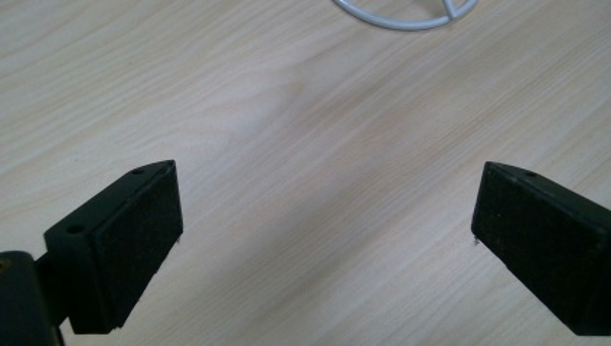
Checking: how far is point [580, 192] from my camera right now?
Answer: about 0.201 m
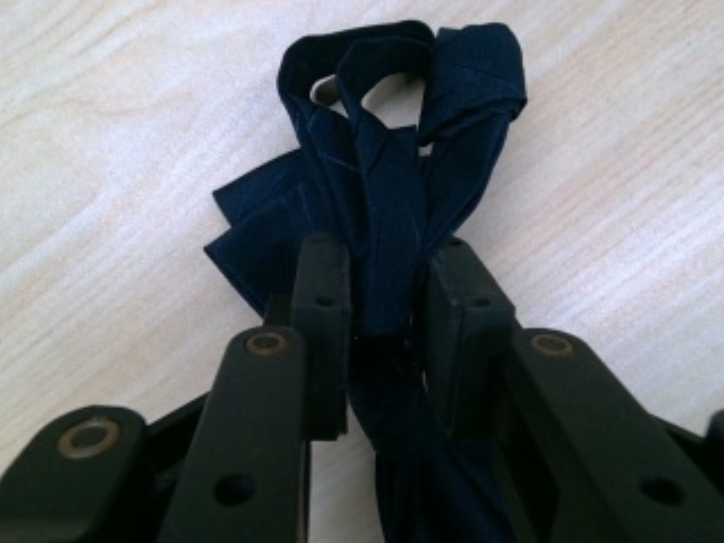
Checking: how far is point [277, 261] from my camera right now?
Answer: about 0.100 m
